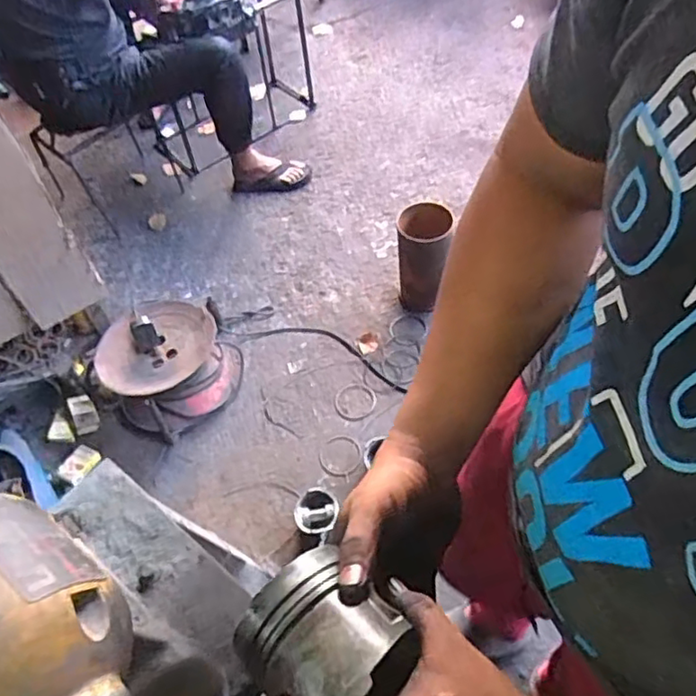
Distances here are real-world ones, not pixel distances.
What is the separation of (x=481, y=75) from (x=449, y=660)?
229.2cm

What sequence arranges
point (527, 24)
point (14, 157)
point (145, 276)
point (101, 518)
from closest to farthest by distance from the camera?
point (101, 518)
point (14, 157)
point (145, 276)
point (527, 24)

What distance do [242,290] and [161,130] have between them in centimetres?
86.7

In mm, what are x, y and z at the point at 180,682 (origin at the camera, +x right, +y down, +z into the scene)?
(-96, 192, 360)

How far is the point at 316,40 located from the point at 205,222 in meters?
1.05

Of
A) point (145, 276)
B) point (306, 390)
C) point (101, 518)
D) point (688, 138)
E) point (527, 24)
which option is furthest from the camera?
point (527, 24)

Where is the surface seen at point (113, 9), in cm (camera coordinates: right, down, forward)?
(-61.0, -88.1, 163.2)

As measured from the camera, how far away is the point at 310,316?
5.721ft

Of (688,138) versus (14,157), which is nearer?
(688,138)

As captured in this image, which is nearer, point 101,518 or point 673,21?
point 673,21

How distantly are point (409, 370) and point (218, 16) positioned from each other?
109.0 cm

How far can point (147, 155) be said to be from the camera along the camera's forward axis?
2.22 metres

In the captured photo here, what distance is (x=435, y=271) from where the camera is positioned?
1594 millimetres

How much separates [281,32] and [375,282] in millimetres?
1394

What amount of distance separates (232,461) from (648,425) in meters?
1.33

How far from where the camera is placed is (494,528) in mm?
822

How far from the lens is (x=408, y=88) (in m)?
2.27

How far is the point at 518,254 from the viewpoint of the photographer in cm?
42.9

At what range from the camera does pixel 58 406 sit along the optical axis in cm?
158.4

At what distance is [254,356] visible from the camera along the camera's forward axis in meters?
1.67

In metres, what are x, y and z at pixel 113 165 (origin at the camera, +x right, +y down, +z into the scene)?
(-0.830, -0.645, 2.222)

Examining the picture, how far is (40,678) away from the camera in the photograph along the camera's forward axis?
13.75 inches

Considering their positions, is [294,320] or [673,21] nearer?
[673,21]
